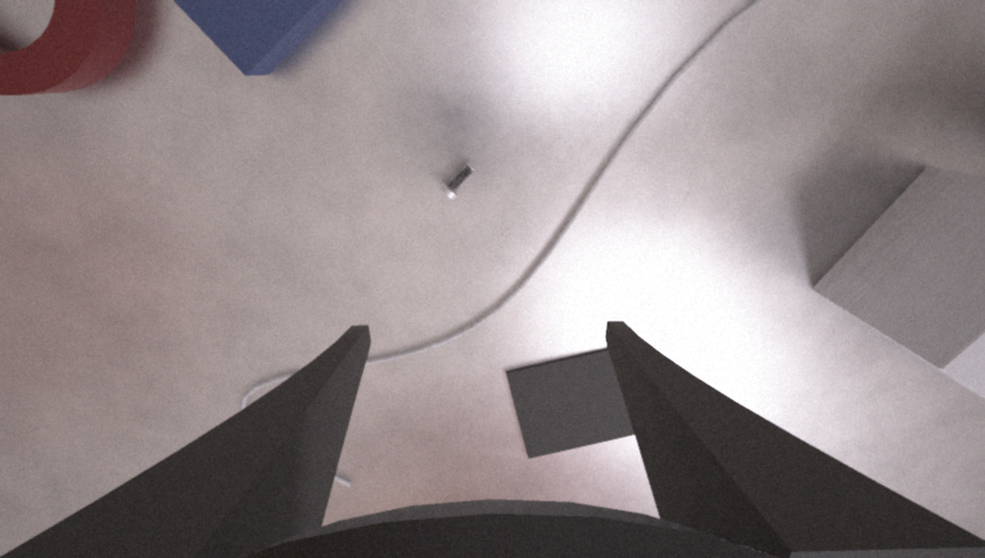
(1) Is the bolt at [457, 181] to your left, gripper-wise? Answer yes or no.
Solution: Yes
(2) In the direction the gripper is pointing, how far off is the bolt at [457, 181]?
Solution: About 15.0 centimetres
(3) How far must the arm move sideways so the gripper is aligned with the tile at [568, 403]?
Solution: 6.2 centimetres right
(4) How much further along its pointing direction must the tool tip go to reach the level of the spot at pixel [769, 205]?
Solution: About 16.9 centimetres
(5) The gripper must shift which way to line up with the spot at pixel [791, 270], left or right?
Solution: Right
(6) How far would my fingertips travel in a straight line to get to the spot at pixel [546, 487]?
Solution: About 31.1 centimetres
